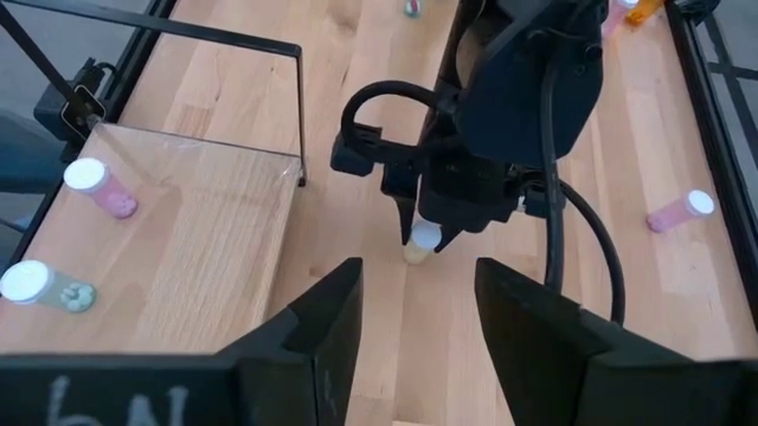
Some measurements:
If this photo were cut into a left photo and a right photo, which one, right or left, would the small bottle seen at (32, 284) mostly fit into?
left

If you stood where the camera is, facing the same way, which way, right or left, would you turn your head to look straight at the pink bottle seen at (88, 178)?
left

Sweeping upward from the bottom border of the picture, would the pink bottle seen at (88, 178) be reached after the small bottle seen at (32, 284)?
yes

Were the photo printed and hung upside down on a wall, which of the small bottle seen at (32, 284) or the pink bottle seen at (88, 178) would be seen nearer the floor?
the pink bottle

Stitching this image onto the left end of a panorama, would the small bottle seen at (32, 284) sit nearer the stitch line than the far edge?
no

